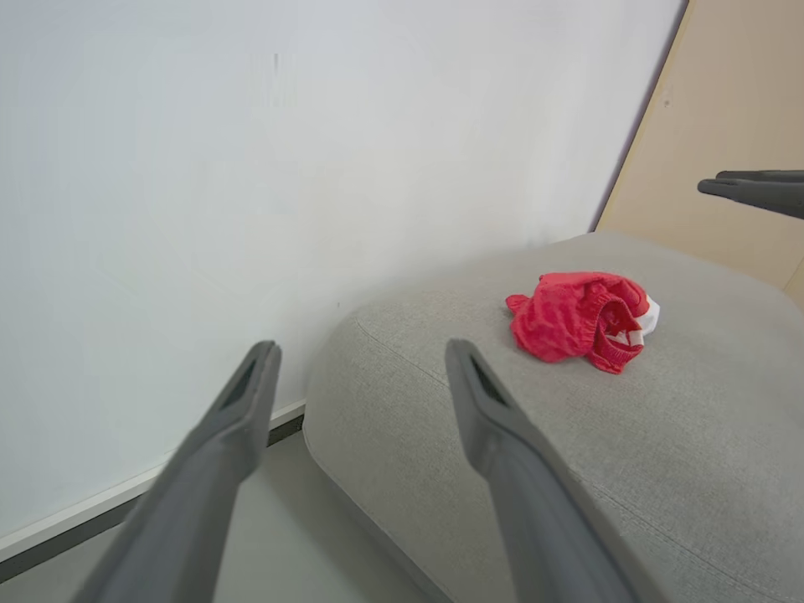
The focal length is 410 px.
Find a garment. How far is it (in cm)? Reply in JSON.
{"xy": [577, 318], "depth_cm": 42.8}
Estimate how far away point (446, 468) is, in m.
0.414
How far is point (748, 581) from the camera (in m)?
0.277
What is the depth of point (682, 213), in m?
1.138
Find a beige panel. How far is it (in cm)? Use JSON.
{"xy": [754, 101], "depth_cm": 94.4}
